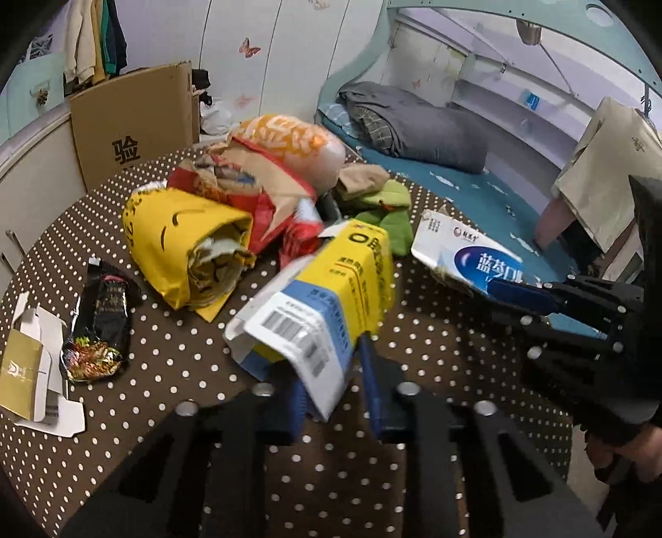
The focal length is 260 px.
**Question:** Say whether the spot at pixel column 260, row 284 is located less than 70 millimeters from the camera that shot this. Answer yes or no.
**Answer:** No

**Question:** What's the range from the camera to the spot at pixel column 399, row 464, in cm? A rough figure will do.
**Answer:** About 10 centimeters

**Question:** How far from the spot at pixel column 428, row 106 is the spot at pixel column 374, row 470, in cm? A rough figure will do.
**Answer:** About 165 centimeters

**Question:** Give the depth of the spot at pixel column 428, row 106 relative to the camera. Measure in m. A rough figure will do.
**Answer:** About 1.19 meters

